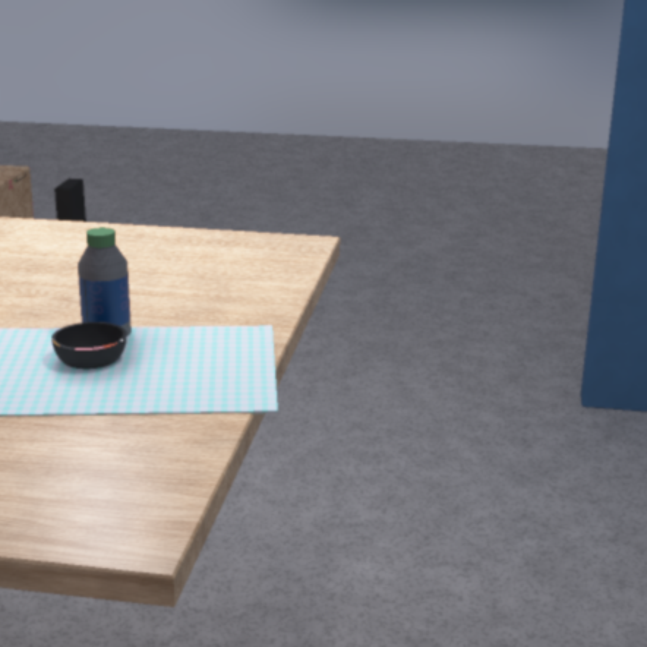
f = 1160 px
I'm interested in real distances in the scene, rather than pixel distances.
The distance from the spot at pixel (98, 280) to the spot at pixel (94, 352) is 9 cm.
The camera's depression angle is 22°.
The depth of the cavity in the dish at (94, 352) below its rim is 2 cm.
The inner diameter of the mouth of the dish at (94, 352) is 7 cm.
